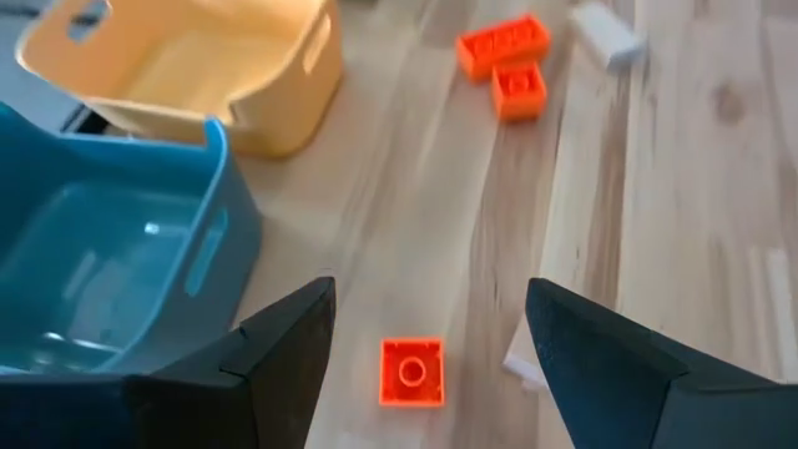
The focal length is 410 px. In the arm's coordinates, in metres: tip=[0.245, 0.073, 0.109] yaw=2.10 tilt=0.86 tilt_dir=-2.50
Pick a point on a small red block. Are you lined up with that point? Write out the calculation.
Small red block: at (410, 372)
Spot straight below the gripper: (450, 375)
Gap right in the image ≈ -0.021 m
Gap up in the image ≈ 0.000 m
Image right, in the arm's axes = (cos(yaw), sin(yaw)) = (cos(2.10), sin(2.10)) = (-0.505, 0.863)
Image up, in the arm's axes = (-sin(yaw), cos(yaw)) = (-0.863, -0.505)
Move = gap right · image right + gap up · image up = -0.021 · (-0.505, 0.863) + 0.000 · (-0.863, -0.505) = (0.011, -0.018) m
New position = tip + move = (0.245, 0.073) + (0.011, -0.018) = (0.256, 0.055) m
Distance to move = √(0.011² + (-0.018)²) = 0.021 m
Lined up (within 0.02 m)? 0.021 ≥ 0.02, so no
